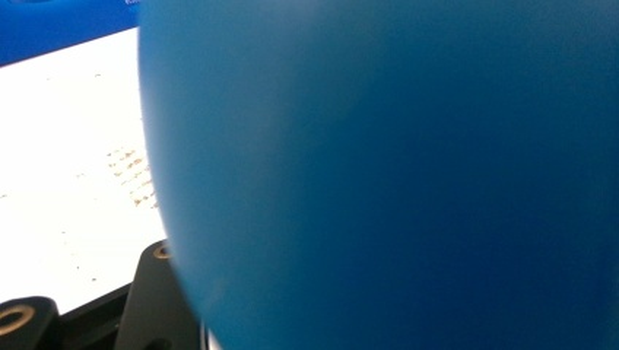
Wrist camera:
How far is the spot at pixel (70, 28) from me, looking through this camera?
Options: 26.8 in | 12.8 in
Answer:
12.8 in
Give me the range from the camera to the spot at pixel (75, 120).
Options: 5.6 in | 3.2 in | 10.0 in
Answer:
10.0 in
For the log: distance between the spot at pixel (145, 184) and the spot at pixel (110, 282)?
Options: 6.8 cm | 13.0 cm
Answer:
6.8 cm
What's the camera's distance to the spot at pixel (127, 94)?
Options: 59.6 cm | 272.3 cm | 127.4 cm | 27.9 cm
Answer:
27.9 cm
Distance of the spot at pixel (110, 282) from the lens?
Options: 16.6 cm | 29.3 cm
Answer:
16.6 cm
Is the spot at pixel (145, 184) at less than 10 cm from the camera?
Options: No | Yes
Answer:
No
